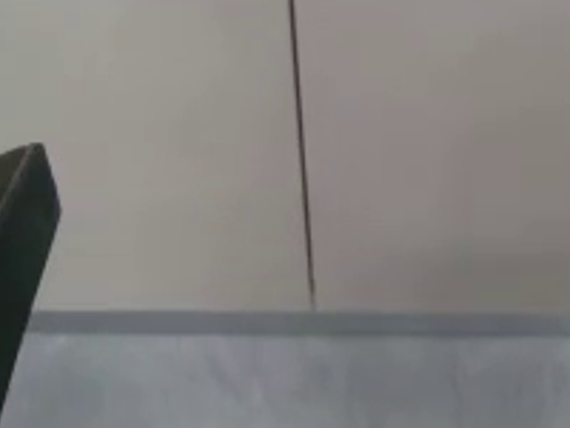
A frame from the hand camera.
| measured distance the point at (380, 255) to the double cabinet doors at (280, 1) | 23 centimetres |
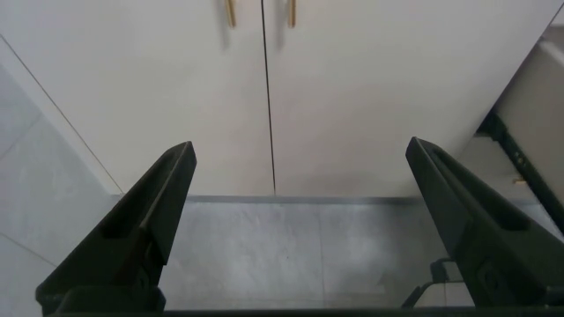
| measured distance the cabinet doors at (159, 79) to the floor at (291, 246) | 51 centimetres |
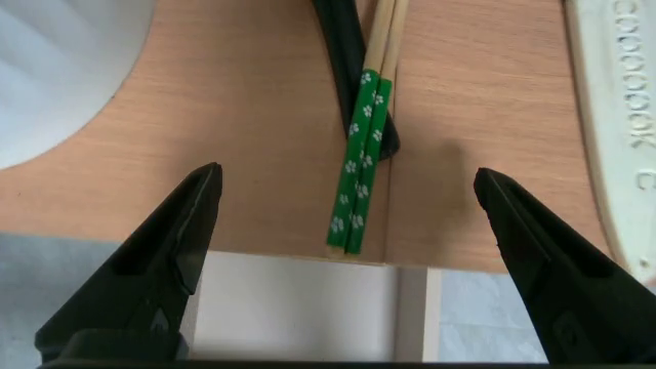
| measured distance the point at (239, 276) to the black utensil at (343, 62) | 46 centimetres |
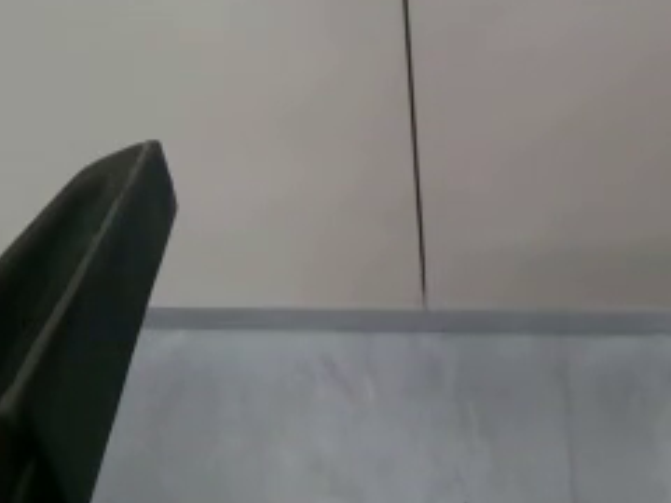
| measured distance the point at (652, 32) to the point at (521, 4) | 8 centimetres |
